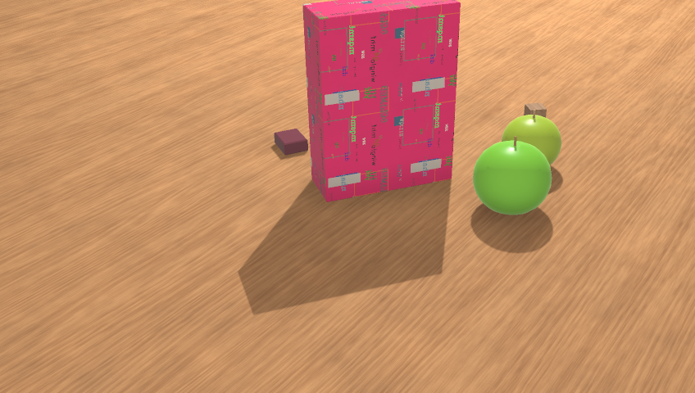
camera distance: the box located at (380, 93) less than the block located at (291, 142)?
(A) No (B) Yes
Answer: (B) Yes
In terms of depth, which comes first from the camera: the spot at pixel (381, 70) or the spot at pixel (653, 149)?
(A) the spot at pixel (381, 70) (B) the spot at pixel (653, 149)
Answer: (A) the spot at pixel (381, 70)
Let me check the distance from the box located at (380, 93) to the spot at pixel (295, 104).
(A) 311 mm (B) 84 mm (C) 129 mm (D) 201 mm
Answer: (A) 311 mm
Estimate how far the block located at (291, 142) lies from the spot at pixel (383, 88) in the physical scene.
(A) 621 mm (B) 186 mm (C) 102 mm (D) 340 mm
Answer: (B) 186 mm
